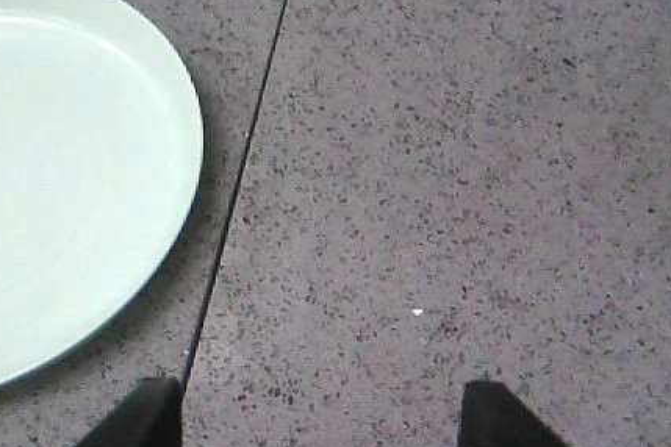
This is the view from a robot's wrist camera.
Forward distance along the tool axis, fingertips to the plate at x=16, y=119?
202 millimeters forward.

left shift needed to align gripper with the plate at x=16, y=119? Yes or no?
yes

